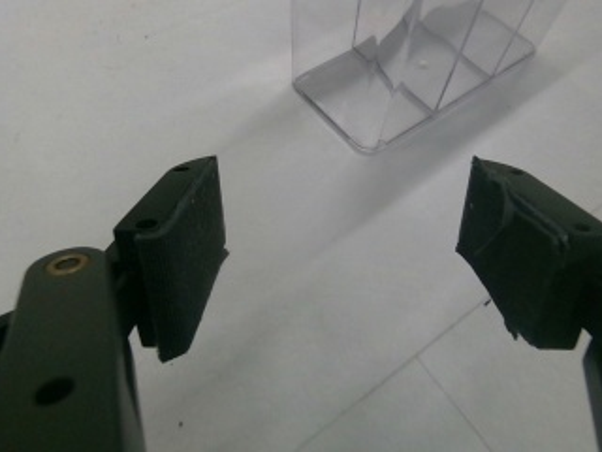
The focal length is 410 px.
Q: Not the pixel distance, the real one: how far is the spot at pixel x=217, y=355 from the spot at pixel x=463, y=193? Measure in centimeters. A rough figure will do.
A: 12
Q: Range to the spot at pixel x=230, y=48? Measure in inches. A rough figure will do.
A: 8
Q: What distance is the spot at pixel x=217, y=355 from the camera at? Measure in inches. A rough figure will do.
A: 6
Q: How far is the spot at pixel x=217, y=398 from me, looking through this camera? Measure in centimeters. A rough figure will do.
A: 13
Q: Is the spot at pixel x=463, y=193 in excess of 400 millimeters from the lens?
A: No
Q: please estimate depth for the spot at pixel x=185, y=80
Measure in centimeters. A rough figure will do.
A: 20
